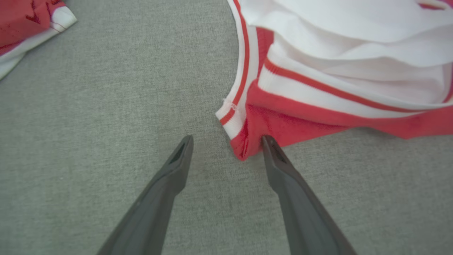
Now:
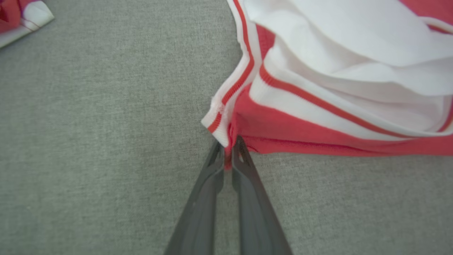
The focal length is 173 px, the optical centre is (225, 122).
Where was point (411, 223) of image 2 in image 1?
[407, 194]
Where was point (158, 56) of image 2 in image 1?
[167, 49]
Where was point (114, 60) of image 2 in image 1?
[130, 53]
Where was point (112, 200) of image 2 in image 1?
[131, 170]
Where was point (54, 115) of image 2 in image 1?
[81, 101]
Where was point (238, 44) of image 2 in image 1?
[237, 34]
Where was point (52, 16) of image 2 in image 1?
[75, 19]
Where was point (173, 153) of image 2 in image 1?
[183, 129]
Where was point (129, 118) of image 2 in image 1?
[144, 101]
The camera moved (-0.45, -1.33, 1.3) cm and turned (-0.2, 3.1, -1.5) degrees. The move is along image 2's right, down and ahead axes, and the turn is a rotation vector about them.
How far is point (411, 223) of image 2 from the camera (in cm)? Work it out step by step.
Same point in image 1: (407, 194)
Lens distortion: too large to triangulate
Depth by eye: about 9.7 cm
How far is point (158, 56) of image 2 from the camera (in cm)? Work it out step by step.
Same point in image 1: (167, 49)
Lens distortion: small
Without the rotation = (167, 49) rotated by (0.2, -3.1, 1.5) degrees = (158, 45)
Disparity in y = 45 - 56 = -11 px
Pixels from centre = 45 - 122 = -77 px
Depth = (focal length * move down - pixels from centre * move ahead) / disparity = (173 * (-1.33) - (-77) * 1.3) / (-11) = (-230.09 - (-100.1)) / (-11) = -129.99 / (-11) = 11.8 cm
